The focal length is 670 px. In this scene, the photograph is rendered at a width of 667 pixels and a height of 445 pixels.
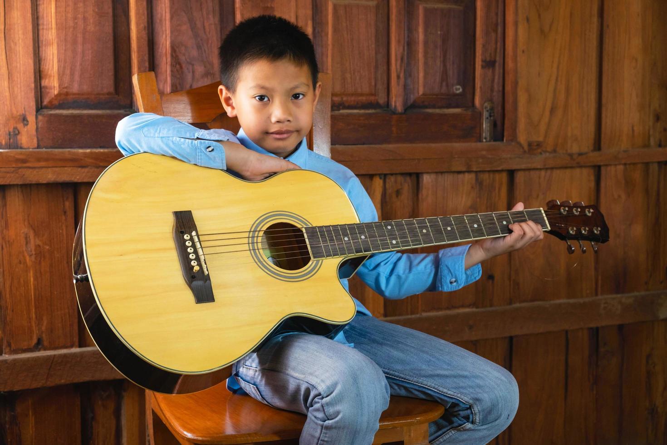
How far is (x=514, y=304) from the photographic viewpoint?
96.3 inches

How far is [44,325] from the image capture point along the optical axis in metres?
1.90

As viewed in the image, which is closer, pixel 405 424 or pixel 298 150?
pixel 405 424

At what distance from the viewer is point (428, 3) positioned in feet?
7.42

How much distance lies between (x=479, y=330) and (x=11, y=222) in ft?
5.08

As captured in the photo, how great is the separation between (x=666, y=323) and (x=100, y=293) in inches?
91.4

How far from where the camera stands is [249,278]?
1335mm

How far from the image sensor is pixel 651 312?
2607 millimetres

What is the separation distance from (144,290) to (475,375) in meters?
0.72

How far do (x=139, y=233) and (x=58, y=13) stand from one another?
932 mm

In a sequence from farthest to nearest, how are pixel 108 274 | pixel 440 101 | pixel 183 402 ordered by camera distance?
pixel 440 101 > pixel 183 402 > pixel 108 274

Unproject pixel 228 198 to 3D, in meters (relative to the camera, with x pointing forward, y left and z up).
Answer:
(1.39, 0.22, 0.05)

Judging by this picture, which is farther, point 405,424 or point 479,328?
point 479,328

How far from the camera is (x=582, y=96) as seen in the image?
2.47m

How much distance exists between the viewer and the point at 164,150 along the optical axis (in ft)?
4.61

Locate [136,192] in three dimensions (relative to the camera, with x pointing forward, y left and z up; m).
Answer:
(1.30, 0.38, 0.06)

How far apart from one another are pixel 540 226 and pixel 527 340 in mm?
1023

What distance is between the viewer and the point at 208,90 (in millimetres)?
1755

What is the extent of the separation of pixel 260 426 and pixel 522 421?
1.51 metres

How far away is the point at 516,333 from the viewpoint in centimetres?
243

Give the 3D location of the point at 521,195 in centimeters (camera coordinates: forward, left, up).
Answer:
(242, -68, 10)

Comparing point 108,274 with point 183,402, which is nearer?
point 108,274

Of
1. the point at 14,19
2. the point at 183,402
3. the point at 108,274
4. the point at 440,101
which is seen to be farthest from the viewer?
the point at 440,101
